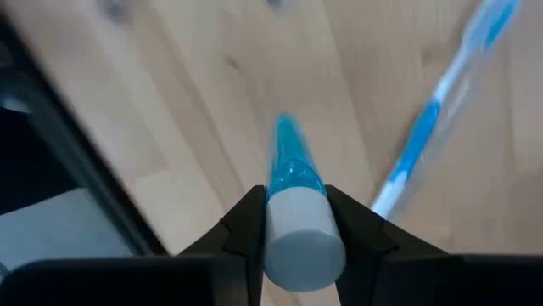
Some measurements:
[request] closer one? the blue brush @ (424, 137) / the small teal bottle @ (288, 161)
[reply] small teal bottle
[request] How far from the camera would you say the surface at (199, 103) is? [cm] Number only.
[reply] 18.8
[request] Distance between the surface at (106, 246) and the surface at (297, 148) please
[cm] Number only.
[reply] 22.3
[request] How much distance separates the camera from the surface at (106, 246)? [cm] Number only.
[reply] 24.5
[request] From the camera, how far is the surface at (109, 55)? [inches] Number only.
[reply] 7.0
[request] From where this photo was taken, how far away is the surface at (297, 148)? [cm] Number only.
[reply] 11.3
